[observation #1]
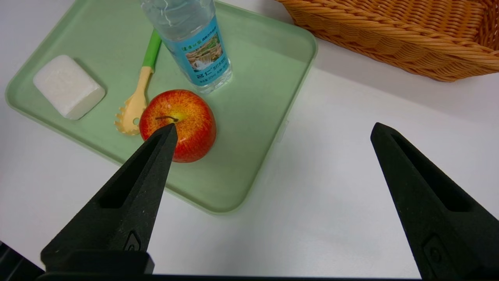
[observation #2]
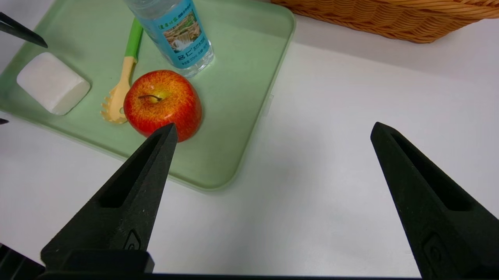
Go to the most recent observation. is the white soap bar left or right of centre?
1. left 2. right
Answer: 1
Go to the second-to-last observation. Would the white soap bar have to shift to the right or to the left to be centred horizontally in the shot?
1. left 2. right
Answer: 2
